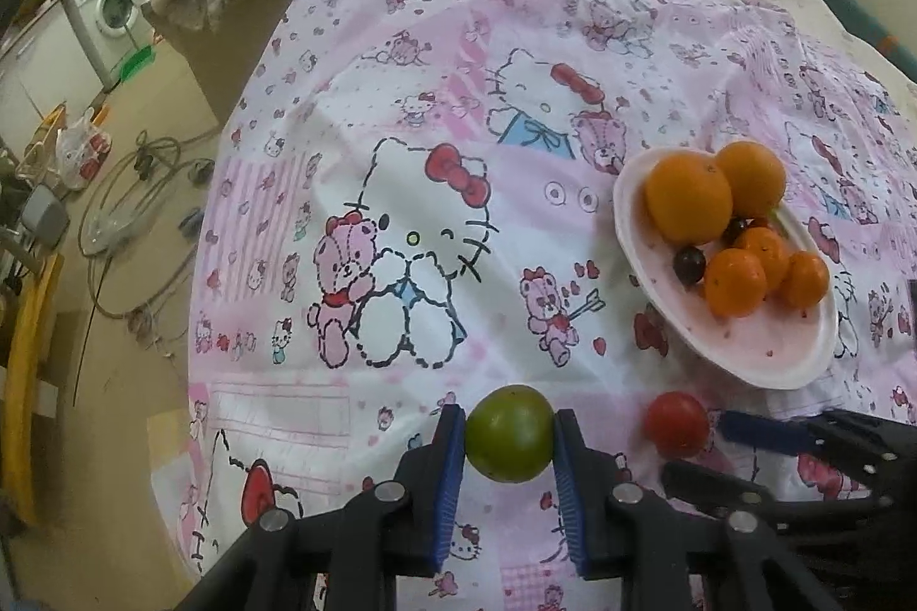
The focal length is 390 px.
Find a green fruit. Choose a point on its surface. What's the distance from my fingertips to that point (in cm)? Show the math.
Where the fingertips would meet: pixel (505, 422), depth ~ 13.1 cm
Green fruit: pixel (509, 432), depth ~ 11.1 cm
Forward = object depth - fingertip depth = 11.1 - 13.1 = -2.0 cm
Right of the fingertips ~ 0.1 cm
Down from the fingertips ~ -0.2 cm
Total distance = sqrt(forward**2 + right**2 + down**2) = sqrt((-2.0)**2 + 0.1**2 + (-0.2)**2) = 2.0 cm
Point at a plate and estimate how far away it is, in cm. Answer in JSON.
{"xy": [779, 347], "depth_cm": 21.8}
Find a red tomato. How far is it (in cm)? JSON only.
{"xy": [677, 424], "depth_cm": 17.8}
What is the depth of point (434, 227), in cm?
19.8
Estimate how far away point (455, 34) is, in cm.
26.1
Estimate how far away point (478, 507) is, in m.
0.16
